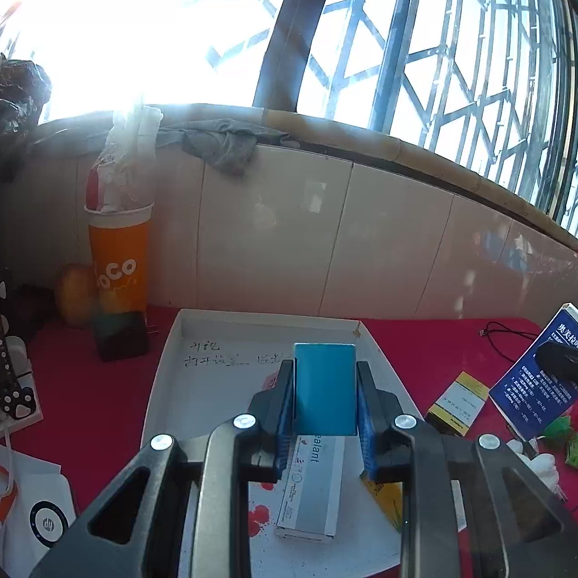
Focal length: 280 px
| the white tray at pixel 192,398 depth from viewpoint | 255 millimetres |
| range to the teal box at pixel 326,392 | 102 millimetres |
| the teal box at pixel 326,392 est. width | 24 millimetres |
